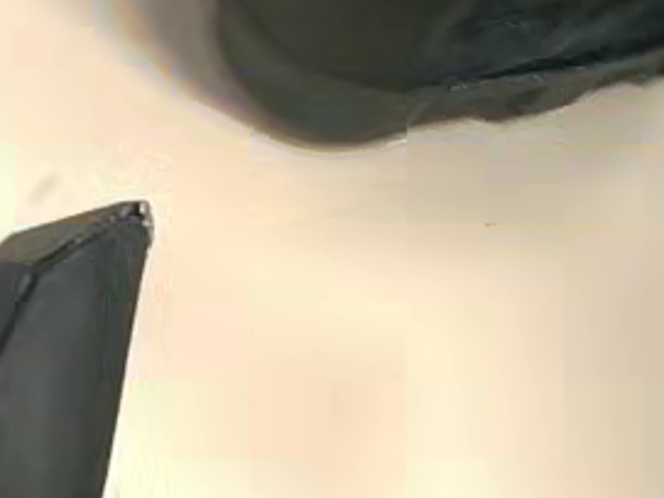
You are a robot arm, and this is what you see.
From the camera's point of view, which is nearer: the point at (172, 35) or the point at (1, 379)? the point at (1, 379)
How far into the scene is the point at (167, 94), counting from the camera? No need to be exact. 191 mm
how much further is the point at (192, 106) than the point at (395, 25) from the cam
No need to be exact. 30 mm
